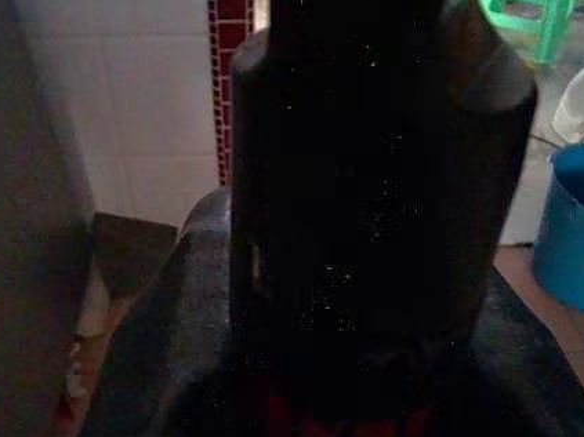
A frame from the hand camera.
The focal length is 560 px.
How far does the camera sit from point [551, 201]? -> 104.9 cm.
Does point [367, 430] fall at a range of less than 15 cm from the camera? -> Yes.
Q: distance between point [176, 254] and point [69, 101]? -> 97.2 cm.
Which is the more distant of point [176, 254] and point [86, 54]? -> Point [86, 54].
